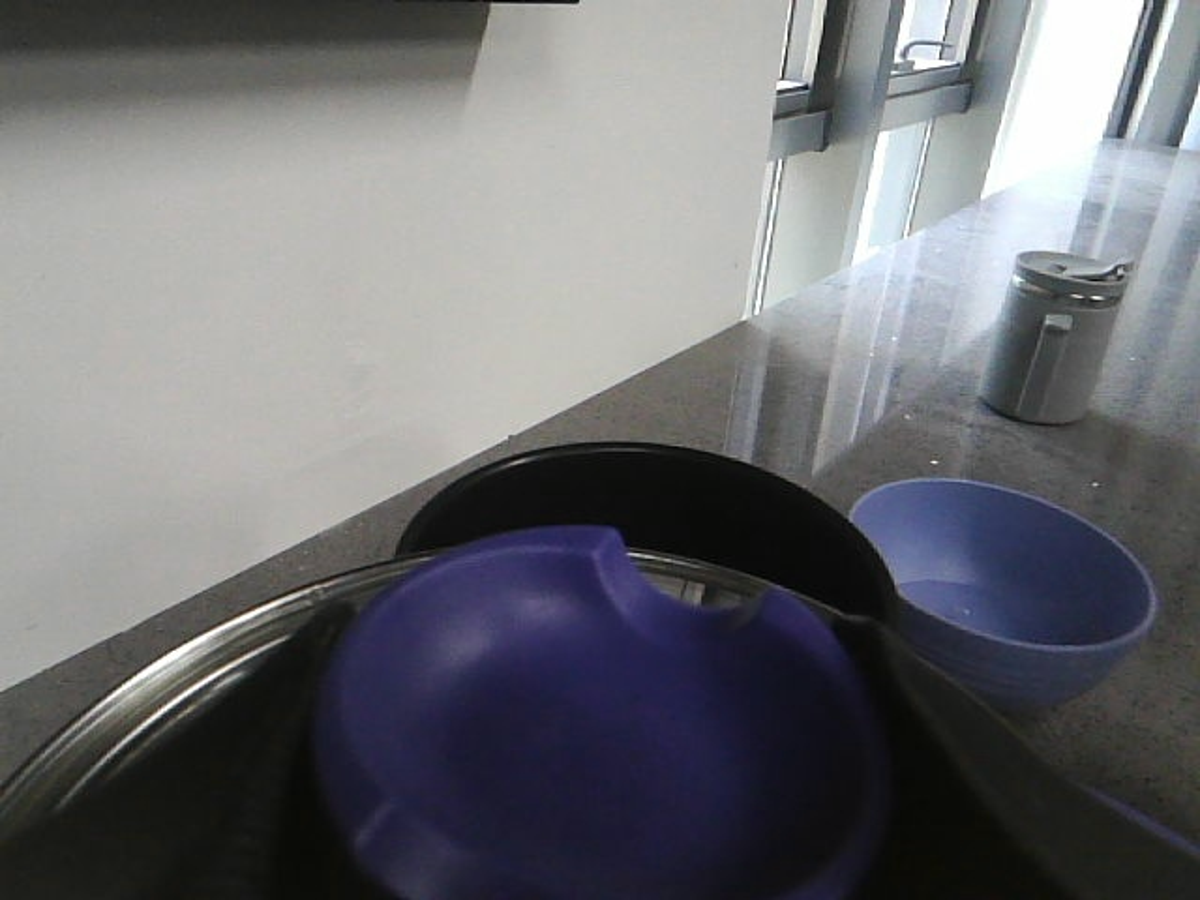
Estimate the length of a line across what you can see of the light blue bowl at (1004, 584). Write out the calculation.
True size ≈ 14.4 cm
Edge pixels: (865, 495), (1116, 662)
Apparent size = √((1116 − 865)² + (662 − 495)²) = 301 px
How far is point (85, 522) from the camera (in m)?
0.425
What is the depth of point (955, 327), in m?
0.942
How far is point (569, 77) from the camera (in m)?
0.594
